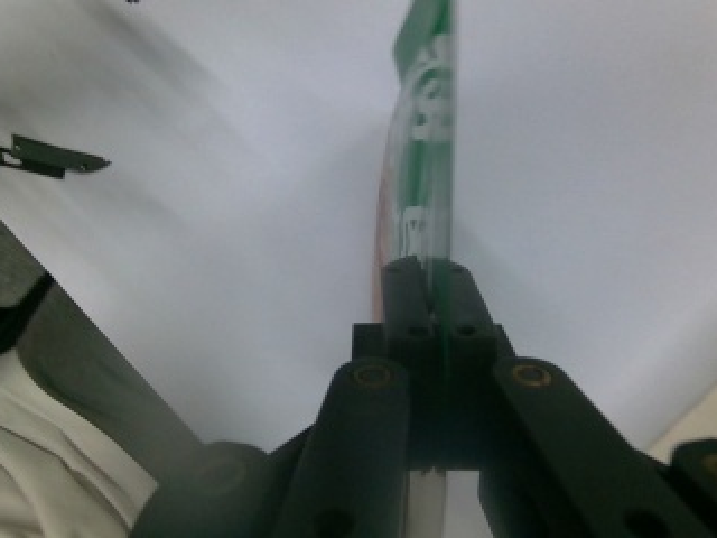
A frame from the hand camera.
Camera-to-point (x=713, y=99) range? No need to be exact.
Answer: I'd say 0.25 m.
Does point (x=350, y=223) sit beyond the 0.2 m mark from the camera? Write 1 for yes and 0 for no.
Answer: 1
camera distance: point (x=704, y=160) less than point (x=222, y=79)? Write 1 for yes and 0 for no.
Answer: 1
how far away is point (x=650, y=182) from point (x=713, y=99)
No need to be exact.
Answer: About 0.05 m.
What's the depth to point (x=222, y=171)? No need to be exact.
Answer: 0.30 m from the camera.
